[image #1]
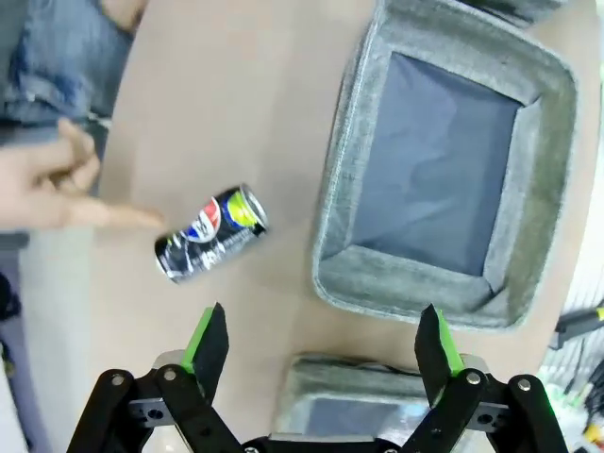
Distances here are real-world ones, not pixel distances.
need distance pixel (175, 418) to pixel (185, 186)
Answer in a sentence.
A string stretched from pixel (175, 418) to pixel (185, 186) would measure 29.6 centimetres.

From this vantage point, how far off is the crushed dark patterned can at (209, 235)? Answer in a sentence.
From the viewpoint of this photo, the crushed dark patterned can at (209, 235) is 30.5 centimetres away.

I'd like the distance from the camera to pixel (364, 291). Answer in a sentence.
The estimated depth of pixel (364, 291) from the camera is 33.2 centimetres.

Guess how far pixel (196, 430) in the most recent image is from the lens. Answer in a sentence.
The distance from the camera to pixel (196, 430) in the most recent image is 7.4 centimetres.

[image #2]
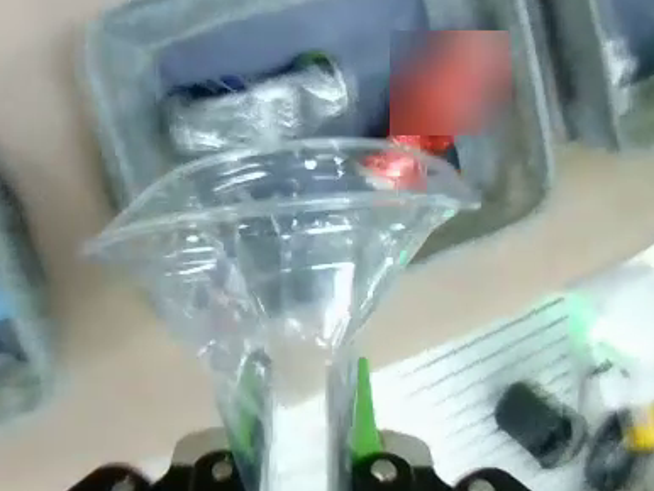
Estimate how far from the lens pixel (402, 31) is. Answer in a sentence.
The z-distance from the camera to pixel (402, 31) is 44.2 centimetres.

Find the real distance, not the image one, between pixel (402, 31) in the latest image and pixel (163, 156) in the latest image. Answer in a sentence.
Measured point to point, pixel (402, 31) in the latest image and pixel (163, 156) in the latest image are 20.0 centimetres apart.

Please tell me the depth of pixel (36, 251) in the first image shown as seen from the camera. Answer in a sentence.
Relative to the camera, pixel (36, 251) in the first image shown sits at a depth of 119.9 centimetres.

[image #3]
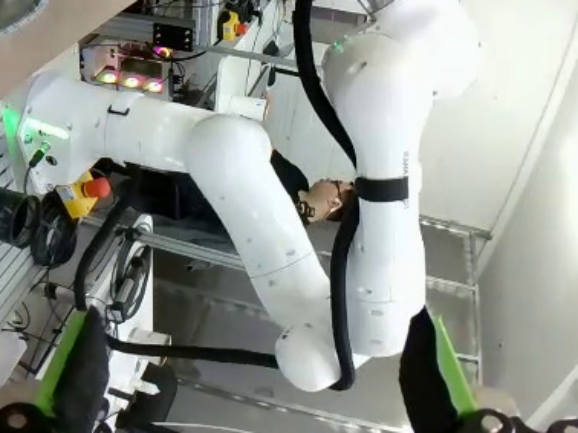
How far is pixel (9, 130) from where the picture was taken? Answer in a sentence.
The photo places pixel (9, 130) at a depth of 78.1 centimetres.

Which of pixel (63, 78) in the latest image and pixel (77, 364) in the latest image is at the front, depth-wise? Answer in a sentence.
Of pixel (63, 78) in the latest image and pixel (77, 364) in the latest image, the one in front from the camera's view is pixel (77, 364) in the latest image.

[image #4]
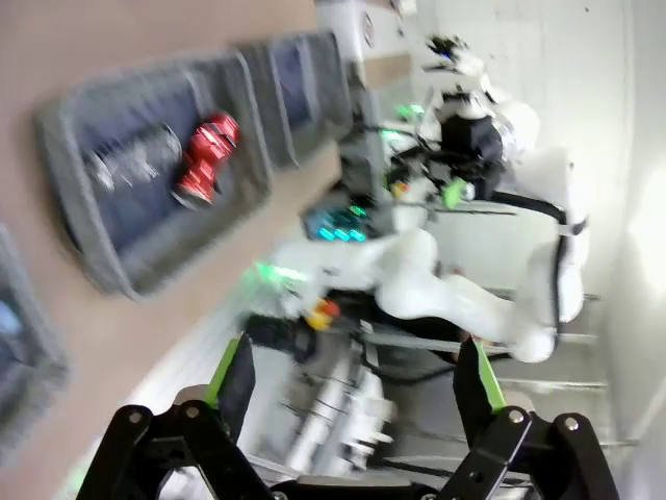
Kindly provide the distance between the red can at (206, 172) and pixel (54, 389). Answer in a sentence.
The vector from the red can at (206, 172) to pixel (54, 389) has a length of 31.6 centimetres.

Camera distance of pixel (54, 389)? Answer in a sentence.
Relative to the camera, pixel (54, 389) sits at a depth of 25.6 centimetres.

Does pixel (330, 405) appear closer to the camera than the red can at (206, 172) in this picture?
no

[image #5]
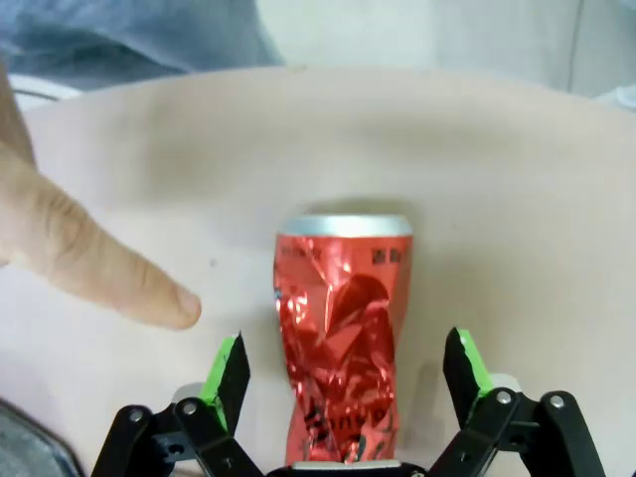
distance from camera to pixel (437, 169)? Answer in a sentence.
The estimated depth of pixel (437, 169) from the camera is 15.3 centimetres.

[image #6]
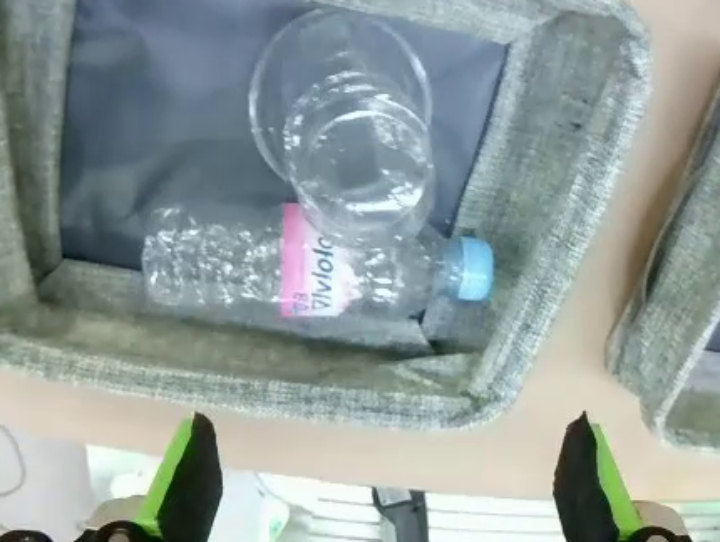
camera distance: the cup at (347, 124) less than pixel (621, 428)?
yes

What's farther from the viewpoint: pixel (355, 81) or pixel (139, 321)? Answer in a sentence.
Depth comparison of pixel (355, 81) and pixel (139, 321): the farther is pixel (139, 321).

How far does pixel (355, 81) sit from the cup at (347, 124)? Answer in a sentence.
Pixel (355, 81) lies at a distance from the cup at (347, 124) of about 2.2 centimetres.

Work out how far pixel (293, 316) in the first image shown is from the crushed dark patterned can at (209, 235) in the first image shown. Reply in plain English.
Straight-line distance, pixel (293, 316) in the first image shown to the crushed dark patterned can at (209, 235) in the first image shown: 12.7 centimetres.

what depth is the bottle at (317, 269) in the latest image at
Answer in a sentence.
The bottle at (317, 269) in the latest image lies at roughly 27.5 centimetres from the camera.

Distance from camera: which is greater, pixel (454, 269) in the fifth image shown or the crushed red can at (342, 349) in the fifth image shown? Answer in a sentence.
Between pixel (454, 269) in the fifth image shown and the crushed red can at (342, 349) in the fifth image shown, the object deeper in the scene is pixel (454, 269) in the fifth image shown.

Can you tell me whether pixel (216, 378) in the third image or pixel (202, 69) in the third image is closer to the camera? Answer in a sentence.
Of pixel (216, 378) in the third image and pixel (202, 69) in the third image, the lower depth value goes to pixel (202, 69) in the third image.

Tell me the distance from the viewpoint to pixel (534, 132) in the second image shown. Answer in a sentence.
Pixel (534, 132) in the second image shown is at a depth of 42.8 centimetres.

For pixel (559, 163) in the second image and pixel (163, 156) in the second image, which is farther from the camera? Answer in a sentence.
Checking pixel (559, 163) in the second image against pixel (163, 156) in the second image, the farther from the camera turns out to be pixel (559, 163) in the second image.

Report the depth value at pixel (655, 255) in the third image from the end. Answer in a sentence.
Relative to the camera, pixel (655, 255) in the third image from the end sits at a depth of 200.6 centimetres.

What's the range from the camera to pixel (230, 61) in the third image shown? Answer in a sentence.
Relative to the camera, pixel (230, 61) in the third image shown sits at a depth of 199.8 centimetres.

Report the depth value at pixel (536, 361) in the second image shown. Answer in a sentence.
From the lens, pixel (536, 361) in the second image shown is about 78.5 centimetres away.

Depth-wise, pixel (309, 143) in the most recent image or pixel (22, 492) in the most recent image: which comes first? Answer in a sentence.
Looking at pixel (309, 143) in the most recent image and pixel (22, 492) in the most recent image, what sits nearer the lens is pixel (309, 143) in the most recent image.

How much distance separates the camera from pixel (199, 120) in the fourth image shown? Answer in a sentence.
The range from the camera to pixel (199, 120) in the fourth image shown is 49.0 centimetres.

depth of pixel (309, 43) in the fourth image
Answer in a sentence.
Along the camera's viewing axis, pixel (309, 43) in the fourth image is 72.7 centimetres out.

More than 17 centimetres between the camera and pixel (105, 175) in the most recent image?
yes

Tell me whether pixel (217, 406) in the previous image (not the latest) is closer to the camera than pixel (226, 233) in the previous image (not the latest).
yes

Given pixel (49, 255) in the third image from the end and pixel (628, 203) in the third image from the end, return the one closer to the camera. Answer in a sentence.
Weighing pixel (49, 255) in the third image from the end against pixel (628, 203) in the third image from the end for camera distance, the nearer is pixel (49, 255) in the third image from the end.

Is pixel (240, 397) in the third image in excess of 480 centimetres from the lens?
no

